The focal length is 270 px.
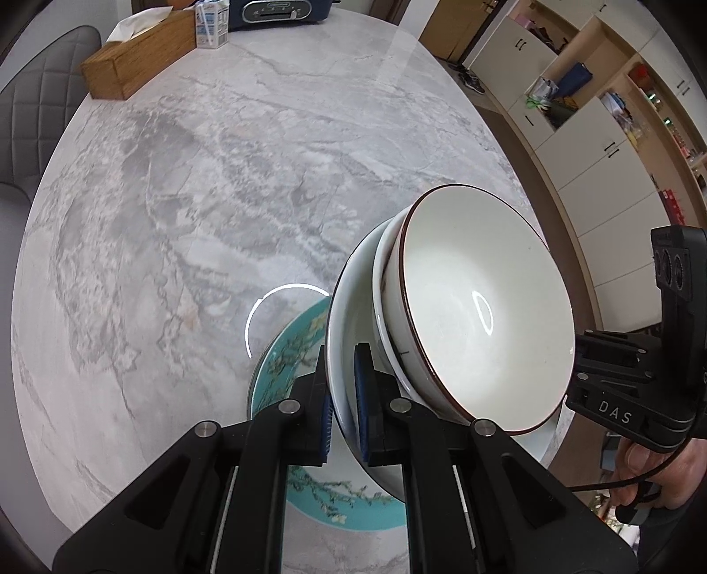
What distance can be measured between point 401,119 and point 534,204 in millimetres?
1985

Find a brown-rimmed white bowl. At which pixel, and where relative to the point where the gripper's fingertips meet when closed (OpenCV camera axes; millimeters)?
(477, 309), offset (78, -20, 18)

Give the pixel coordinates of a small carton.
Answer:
[212, 26]

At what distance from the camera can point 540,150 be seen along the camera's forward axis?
1851mm

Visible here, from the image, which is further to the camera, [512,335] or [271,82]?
[271,82]

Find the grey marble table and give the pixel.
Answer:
[220, 176]

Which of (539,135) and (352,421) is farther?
(539,135)

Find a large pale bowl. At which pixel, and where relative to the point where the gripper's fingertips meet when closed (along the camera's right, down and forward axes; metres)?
(345, 326), offset (0.000, -0.018, -0.024)

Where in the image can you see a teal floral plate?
(287, 348)

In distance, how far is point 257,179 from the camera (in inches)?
10.22

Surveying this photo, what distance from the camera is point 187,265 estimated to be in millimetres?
217

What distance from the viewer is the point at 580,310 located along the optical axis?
1593mm

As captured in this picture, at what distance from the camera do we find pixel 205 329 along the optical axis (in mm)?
208

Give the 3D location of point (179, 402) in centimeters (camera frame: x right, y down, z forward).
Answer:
(-14.1, 10.0, 18.4)

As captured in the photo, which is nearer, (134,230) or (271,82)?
(134,230)

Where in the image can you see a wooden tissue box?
[136, 61]

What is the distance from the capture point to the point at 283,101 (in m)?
0.303

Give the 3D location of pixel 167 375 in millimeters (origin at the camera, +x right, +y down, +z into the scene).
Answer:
(-152, 77, 187)

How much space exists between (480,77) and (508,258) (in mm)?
3396

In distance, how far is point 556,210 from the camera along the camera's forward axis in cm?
183.5

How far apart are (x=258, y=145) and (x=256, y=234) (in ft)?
0.380

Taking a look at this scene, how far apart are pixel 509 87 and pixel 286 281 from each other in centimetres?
313.7

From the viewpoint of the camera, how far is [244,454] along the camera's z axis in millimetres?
56
